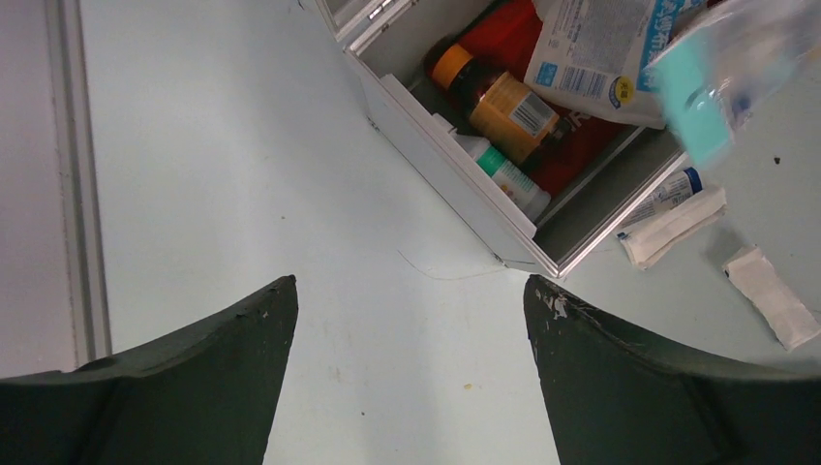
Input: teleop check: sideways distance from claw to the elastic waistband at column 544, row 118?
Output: not visible
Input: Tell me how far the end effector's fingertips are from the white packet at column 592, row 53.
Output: 8.4 inches
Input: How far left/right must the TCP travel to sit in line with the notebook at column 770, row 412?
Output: not visible
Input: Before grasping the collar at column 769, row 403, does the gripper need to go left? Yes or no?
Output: not in the image
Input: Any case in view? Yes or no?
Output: yes
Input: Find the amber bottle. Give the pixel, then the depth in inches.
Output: column 498, row 102, 10.8 inches
